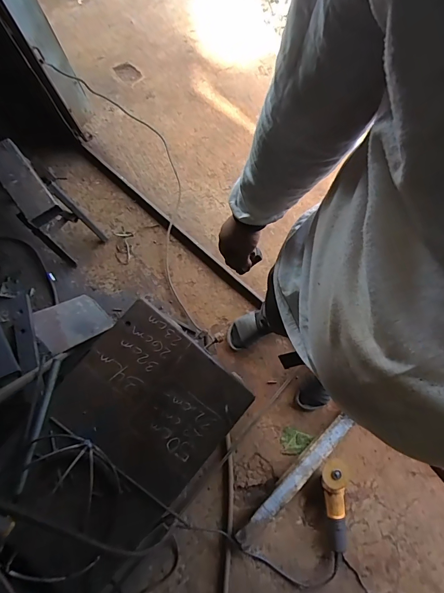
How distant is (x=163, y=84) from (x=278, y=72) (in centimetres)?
156.9

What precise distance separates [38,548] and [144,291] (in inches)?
32.39

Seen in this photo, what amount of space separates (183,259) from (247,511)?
905 millimetres

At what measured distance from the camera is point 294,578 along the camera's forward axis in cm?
111.8

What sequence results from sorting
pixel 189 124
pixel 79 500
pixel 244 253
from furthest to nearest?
pixel 189 124 > pixel 79 500 > pixel 244 253

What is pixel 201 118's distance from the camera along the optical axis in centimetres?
154.0

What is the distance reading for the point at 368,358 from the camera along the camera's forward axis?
23.1 cm

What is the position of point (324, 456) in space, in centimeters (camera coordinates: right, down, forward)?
(34.3, 53.4, 113.7)

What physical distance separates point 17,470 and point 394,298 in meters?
0.77

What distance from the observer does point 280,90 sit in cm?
29.7

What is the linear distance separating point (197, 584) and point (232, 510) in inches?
9.98

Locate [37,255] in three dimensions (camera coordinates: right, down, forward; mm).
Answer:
(-702, -157, 1336)

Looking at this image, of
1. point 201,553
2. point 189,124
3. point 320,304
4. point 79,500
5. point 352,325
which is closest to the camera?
point 352,325

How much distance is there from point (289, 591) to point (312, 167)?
1.33m

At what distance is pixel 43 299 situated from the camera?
129.2 cm

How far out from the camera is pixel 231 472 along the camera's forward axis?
1.19 metres

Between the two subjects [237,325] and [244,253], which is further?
[237,325]

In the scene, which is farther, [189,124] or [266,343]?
[189,124]

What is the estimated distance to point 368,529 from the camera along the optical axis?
1131mm

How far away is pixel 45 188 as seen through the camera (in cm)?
106.0

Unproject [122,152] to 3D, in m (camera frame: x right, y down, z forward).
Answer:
(-0.413, -0.599, 1.432)

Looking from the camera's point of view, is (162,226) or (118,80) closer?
(162,226)

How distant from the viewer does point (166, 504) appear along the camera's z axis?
0.69 m
